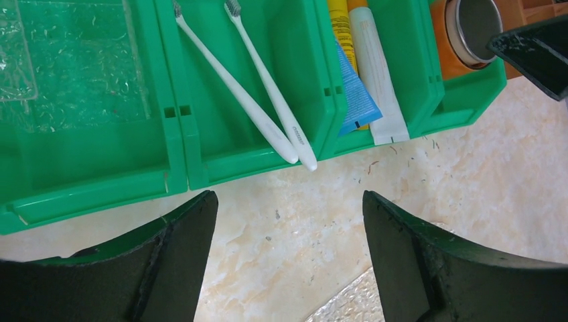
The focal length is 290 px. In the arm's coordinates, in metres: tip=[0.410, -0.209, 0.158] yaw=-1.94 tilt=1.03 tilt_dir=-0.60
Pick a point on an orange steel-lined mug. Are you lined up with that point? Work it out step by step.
Orange steel-lined mug: at (466, 19)
Going straight down, the gripper lands at: (236, 196)
Gap right in the picture: about 0.208 m
Gap up in the picture: about 0.176 m
Picture right, in the arm's axes = (cos(yaw), sin(yaw)) = (cos(-1.94), sin(-1.94)) = (-0.361, -0.933)
Picture up, in the arm's axes = (-sin(yaw), cos(yaw)) = (0.933, -0.361)
Move = gap right * picture right + gap up * picture up = 0.208 * (-0.361, -0.933) + 0.176 * (0.933, -0.361) = (0.089, -0.258) m
Target = tip + move = (0.410, -0.209) + (0.089, -0.258) = (0.499, -0.467) m
Distance to move = sqrt(0.089^2 + (-0.258)^2) = 0.273 m
Lined up (within 0.02 m)? 0.273 >= 0.02, so no
